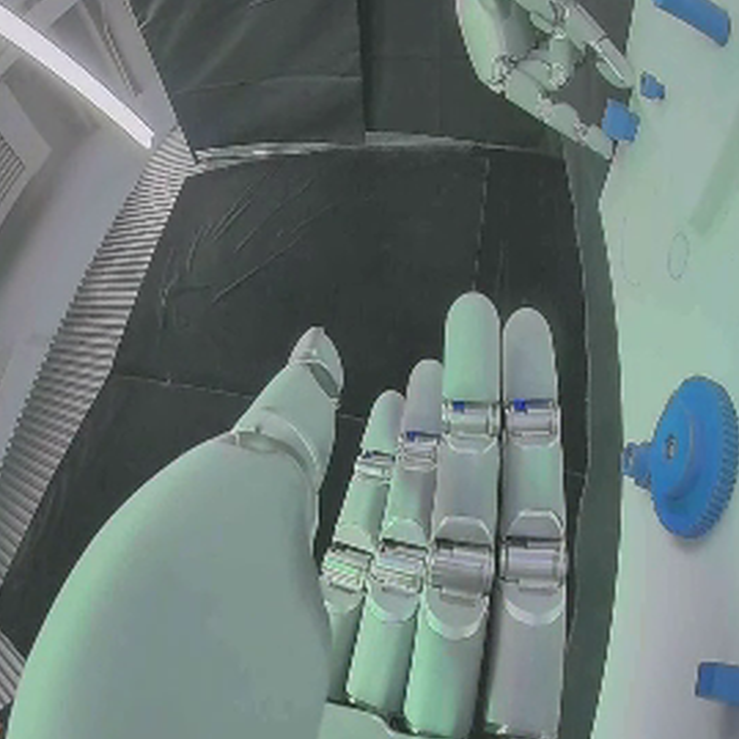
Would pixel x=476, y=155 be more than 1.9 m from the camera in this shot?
no
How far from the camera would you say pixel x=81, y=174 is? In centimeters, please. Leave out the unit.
162.7
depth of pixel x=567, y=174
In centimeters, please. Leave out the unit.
107.3
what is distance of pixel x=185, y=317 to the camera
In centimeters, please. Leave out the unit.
101.5
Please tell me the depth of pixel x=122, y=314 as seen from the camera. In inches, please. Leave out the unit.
43.8
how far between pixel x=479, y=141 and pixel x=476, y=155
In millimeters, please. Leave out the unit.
125
